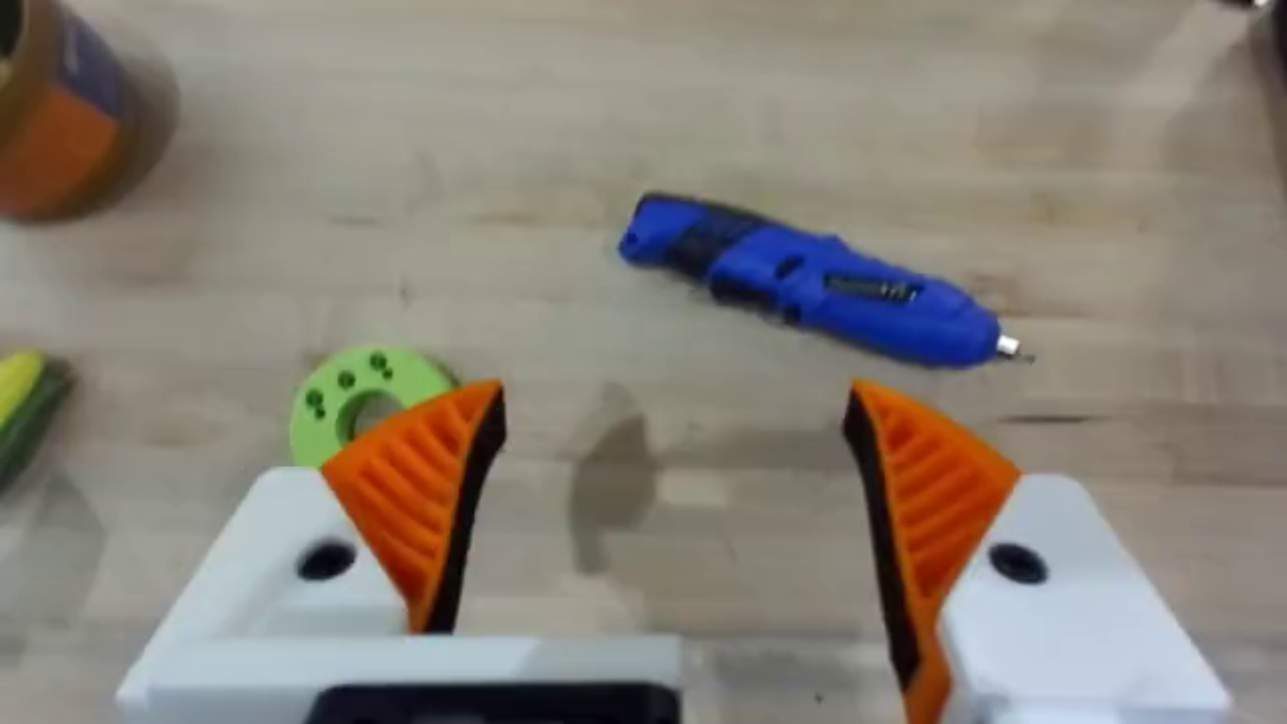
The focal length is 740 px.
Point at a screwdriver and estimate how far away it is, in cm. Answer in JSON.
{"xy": [815, 284], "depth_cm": 37.9}
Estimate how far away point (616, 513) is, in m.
0.40
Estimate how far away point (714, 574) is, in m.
0.39
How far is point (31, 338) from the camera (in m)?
0.41
